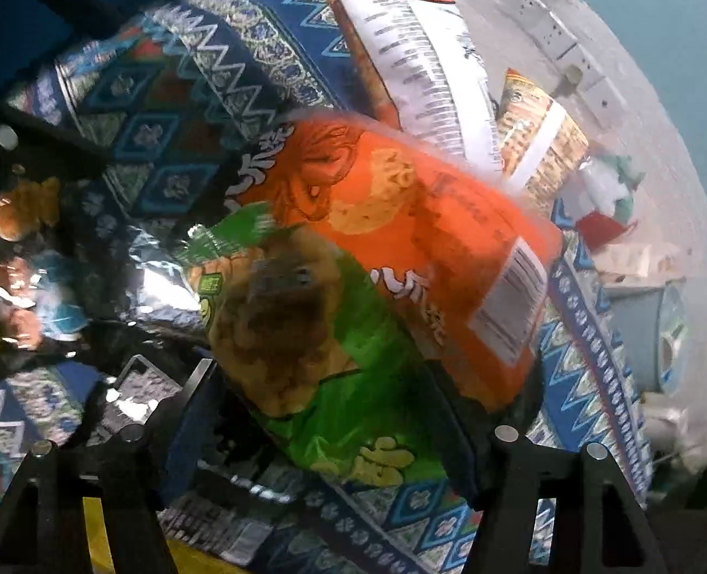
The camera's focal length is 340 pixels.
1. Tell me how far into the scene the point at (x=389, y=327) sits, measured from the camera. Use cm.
Roughly 8.7 centimetres
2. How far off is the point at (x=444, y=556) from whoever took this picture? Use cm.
Roughly 16.8 centimetres
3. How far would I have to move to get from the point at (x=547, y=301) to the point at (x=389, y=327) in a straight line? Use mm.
Roughly 166 millimetres
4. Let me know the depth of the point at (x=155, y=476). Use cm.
Roughly 5.7 centimetres
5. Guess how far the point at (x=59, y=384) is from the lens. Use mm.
Roughly 108 millimetres
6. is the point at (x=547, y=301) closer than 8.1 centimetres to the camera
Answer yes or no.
No
